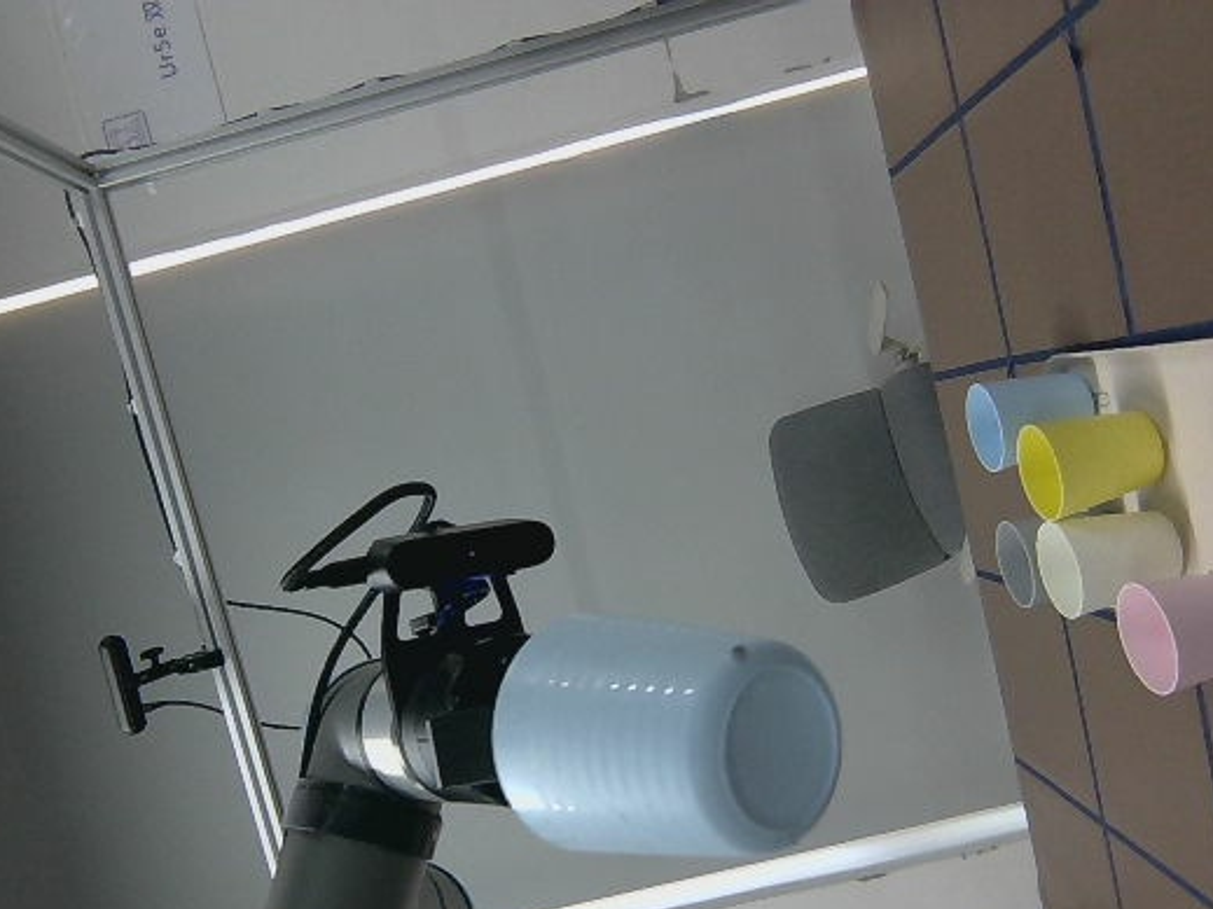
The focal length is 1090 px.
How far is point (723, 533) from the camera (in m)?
2.491
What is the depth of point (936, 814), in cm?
250.1
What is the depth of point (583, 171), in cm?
245.4
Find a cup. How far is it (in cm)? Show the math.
Position in the image: (1195, 629)
Edges: (1199, 577), (1211, 679)
Size in the image = sqrt((1211 - 1199)^2 + (679 - 577)^2) = 103 px
Real size ≈ 6.6 cm
Distance from the camera = focal length * real size / size in the image = 1090 * 6.6 / 103 = 69.8 cm
